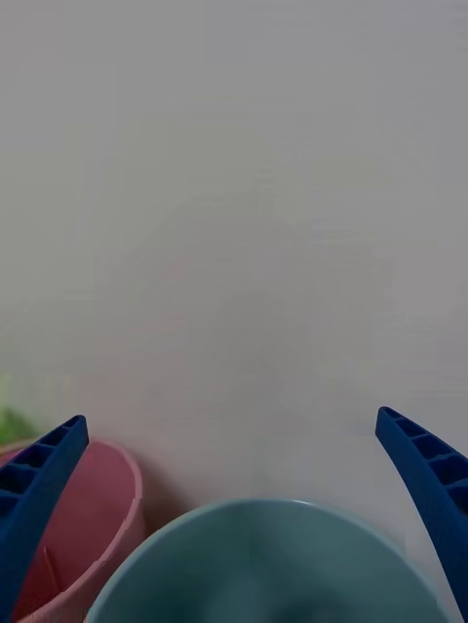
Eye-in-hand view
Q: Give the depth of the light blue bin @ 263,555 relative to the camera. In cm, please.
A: 24.1
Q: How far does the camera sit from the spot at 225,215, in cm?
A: 21.0
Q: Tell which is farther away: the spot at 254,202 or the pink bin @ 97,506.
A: pink bin @ 97,506
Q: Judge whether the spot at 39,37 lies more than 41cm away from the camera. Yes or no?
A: no
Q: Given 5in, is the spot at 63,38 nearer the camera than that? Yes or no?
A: no
